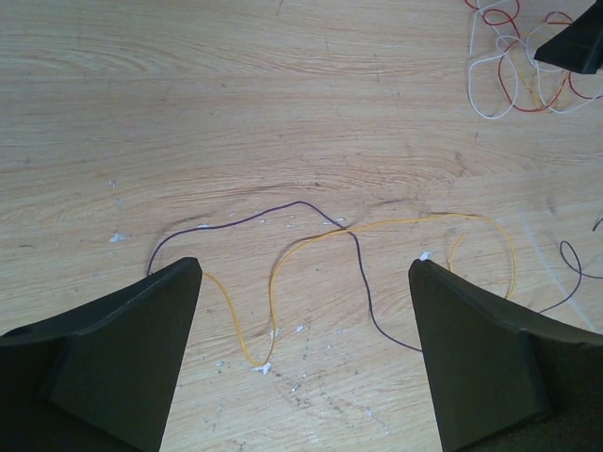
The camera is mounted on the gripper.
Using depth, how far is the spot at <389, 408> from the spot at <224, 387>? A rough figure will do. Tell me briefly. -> They're about 0.16 meters apart.
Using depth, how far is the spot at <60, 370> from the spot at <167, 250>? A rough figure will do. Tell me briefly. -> They're about 0.24 meters apart.
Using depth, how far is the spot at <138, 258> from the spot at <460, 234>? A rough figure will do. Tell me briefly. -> They're about 0.33 meters apart.
